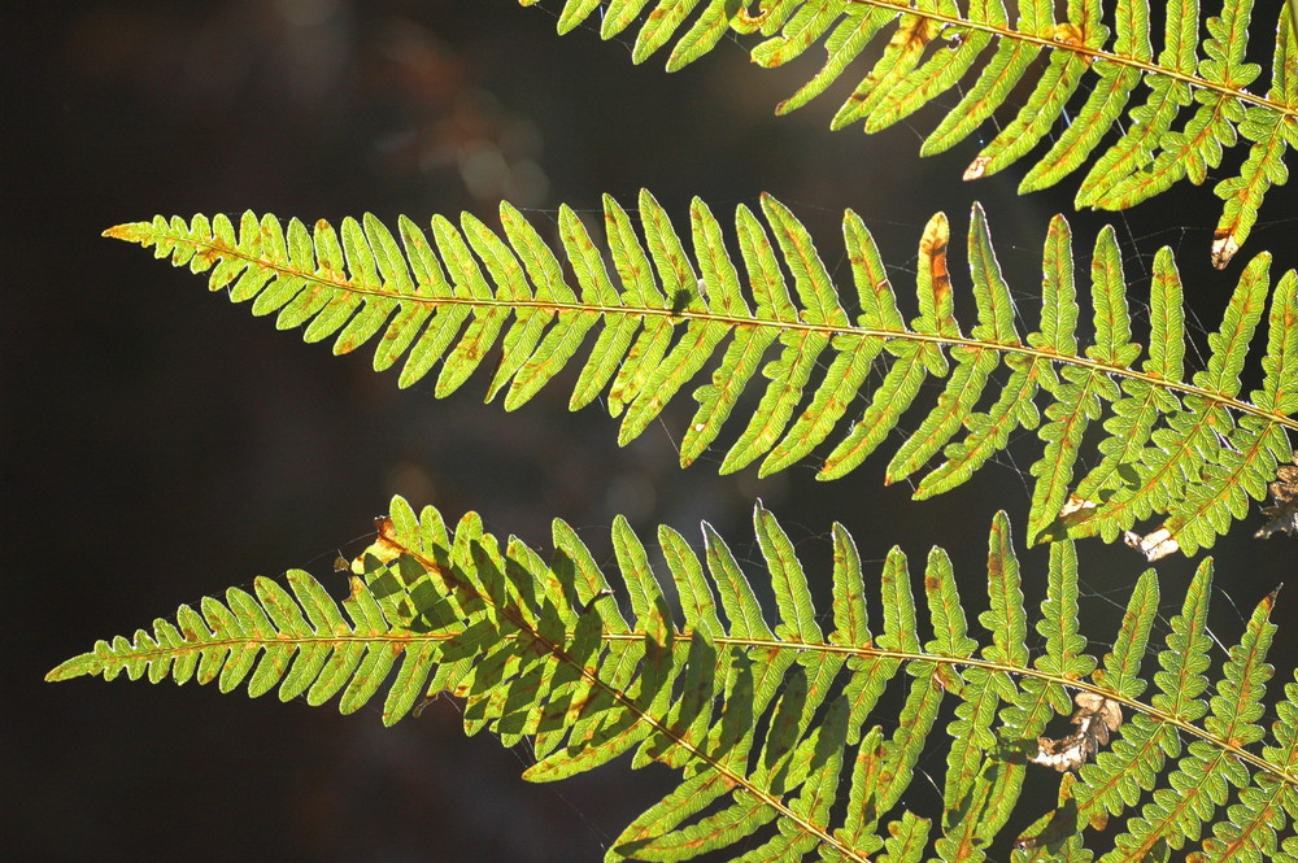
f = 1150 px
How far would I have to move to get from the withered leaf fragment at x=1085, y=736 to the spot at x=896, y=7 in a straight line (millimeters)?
116 millimeters.
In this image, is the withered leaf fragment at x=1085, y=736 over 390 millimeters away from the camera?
Nope.
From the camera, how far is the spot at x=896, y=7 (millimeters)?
167 millimeters.
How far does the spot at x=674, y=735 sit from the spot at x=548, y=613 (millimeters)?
27 millimeters.
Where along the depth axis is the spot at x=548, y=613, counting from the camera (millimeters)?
173 millimeters.
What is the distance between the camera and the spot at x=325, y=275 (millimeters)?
179 millimeters.
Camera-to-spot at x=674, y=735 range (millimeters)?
175 millimeters.
